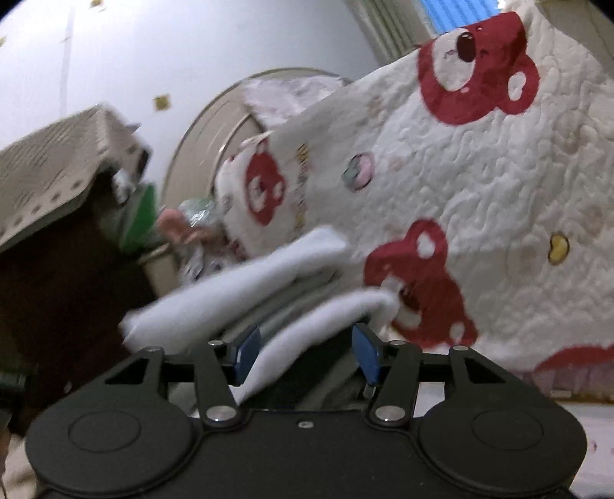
Which is nearer to us in this shot, the point at (275, 388) or the point at (264, 224)?
Answer: Comparing how far the point at (275, 388) and the point at (264, 224) are from the camera, the nearer is the point at (275, 388).
Quick one: depth of the point at (203, 136)?
Answer: In this image, the depth of the point at (203, 136) is roughly 1133 mm.
which is nearer, the point at (507, 323) or the point at (268, 180)
Answer: Of the point at (507, 323) and the point at (268, 180), the camera is closer to the point at (507, 323).
Say whether the point at (267, 357) sits closer to the lens than the point at (398, 98) does. Reply YES or NO.
Answer: YES.
